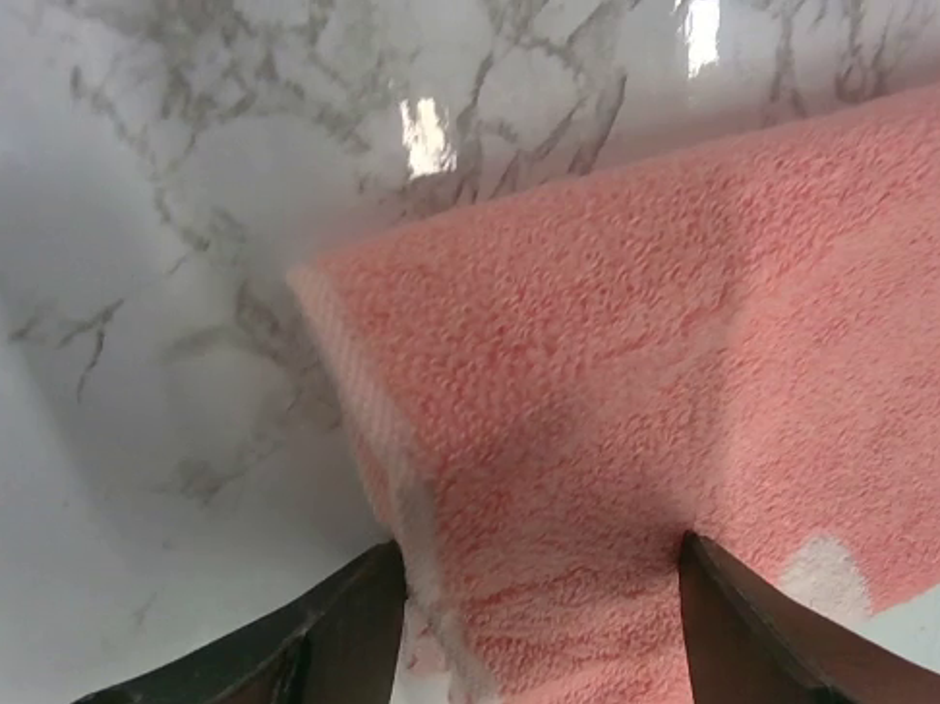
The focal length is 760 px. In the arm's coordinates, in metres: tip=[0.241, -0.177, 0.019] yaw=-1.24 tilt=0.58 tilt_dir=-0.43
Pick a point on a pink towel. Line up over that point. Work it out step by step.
Pink towel: pixel (846, 345)
Where the gripper would land: (536, 557)
Offset right in the picture ≈ 0.062 m
Offset up in the picture ≈ 0.038 m
Picture right, in the arm's axes = (cos(yaw), sin(yaw)) = (cos(-1.24), sin(-1.24)) = (0.325, -0.946)
Picture up, in the arm's axes = (-sin(yaw), cos(yaw)) = (0.946, 0.325)
Move = offset right · picture right + offset up · picture up = 0.062 · (0.325, -0.946) + 0.038 · (0.946, 0.325) = (0.056, -0.046) m
Goal = tip + move = (0.241, -0.177) + (0.056, -0.046) = (0.297, -0.223) m
Distance to move = √(0.056² + (-0.046)²) = 0.072 m
Already lined up (within 0.02 m)? 0.072 ≥ 0.02, so no
